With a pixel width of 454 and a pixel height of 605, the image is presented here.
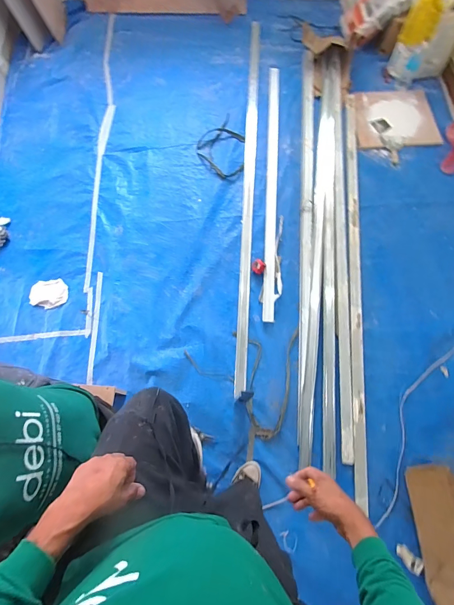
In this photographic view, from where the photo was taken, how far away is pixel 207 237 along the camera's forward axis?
1.62m

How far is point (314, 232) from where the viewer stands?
162.7 centimetres

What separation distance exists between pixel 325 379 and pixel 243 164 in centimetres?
120.5

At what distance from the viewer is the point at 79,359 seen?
4.690 feet

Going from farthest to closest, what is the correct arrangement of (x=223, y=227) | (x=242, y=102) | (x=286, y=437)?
(x=242, y=102)
(x=223, y=227)
(x=286, y=437)

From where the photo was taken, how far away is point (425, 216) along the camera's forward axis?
5.465ft

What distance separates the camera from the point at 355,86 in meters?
2.04

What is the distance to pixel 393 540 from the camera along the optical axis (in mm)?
1213

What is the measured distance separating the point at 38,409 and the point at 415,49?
2.51 metres

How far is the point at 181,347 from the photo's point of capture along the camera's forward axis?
4.754 feet

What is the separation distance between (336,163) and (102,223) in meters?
1.29

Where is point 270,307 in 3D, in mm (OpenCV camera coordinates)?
(206, 25, 1493)

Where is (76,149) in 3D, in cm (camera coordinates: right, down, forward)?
(-80.7, -82.2, 170.9)

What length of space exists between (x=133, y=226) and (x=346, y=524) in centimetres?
146.2

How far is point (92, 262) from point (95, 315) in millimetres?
265

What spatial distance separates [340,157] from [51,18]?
184.4 cm

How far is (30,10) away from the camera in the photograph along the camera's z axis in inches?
68.96

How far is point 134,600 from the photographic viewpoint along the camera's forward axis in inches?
10.58

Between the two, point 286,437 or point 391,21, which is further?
point 391,21

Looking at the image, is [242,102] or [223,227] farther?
[242,102]

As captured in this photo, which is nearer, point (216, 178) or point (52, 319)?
point (52, 319)

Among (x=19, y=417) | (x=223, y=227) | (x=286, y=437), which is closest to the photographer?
(x=19, y=417)

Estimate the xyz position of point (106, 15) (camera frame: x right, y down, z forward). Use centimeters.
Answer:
(-76.7, -182.0, 202.3)
